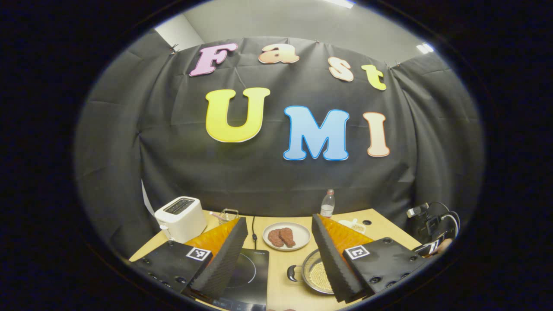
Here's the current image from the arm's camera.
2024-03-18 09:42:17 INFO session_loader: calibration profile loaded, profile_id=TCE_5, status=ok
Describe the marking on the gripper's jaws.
Black-and-white square fiducial markers
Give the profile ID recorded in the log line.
The profile ID in the log line is TCE_5.
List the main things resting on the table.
White appliance, plate of brown food, pan, bottle, black cooktop
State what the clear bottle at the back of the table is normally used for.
Holding liquid
What's the as-the-crow-flies distance from the white toaster @ 179,218 to pixel 236,123?
approx. 0.569 m
